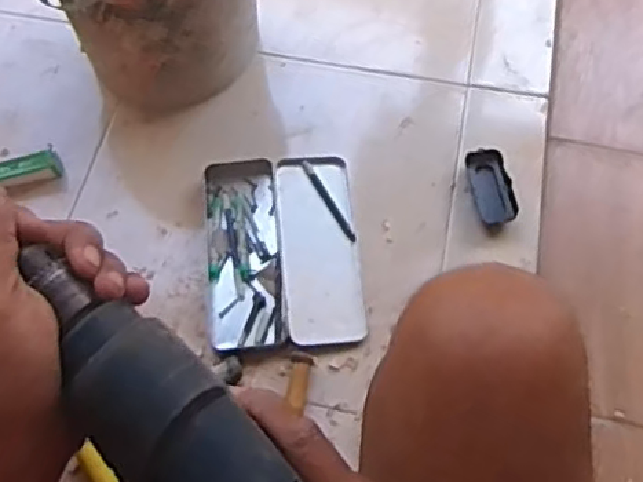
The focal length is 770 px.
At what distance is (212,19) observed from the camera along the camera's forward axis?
0.996 metres

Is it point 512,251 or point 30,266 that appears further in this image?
point 512,251

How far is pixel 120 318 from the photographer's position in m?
0.380

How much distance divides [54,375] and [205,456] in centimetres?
7.8

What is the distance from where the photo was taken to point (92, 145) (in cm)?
111.0

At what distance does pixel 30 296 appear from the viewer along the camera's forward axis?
36.6 cm

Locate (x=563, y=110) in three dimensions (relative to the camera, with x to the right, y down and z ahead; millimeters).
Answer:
(370, -199, 1157)

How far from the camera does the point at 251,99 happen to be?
1.095 meters

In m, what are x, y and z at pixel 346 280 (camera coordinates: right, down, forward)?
(0.032, 0.047, 0.981)

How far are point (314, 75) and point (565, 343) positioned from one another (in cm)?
77.6

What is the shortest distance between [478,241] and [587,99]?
13.32 inches

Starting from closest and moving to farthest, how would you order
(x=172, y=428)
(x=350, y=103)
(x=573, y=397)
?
(x=172, y=428) < (x=573, y=397) < (x=350, y=103)

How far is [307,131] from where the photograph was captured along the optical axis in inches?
42.74

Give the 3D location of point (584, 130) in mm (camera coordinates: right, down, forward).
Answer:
(395, -167, 1141)

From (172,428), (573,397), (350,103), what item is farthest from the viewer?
(350,103)

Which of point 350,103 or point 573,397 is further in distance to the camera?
point 350,103

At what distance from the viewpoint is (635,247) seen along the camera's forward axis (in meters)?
1.057

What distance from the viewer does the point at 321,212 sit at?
103.1 centimetres

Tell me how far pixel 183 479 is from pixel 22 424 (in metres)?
0.077

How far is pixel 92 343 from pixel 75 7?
2.294ft

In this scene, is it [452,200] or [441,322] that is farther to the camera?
[452,200]

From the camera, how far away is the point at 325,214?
40.50 inches

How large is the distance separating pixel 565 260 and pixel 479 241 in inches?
4.97
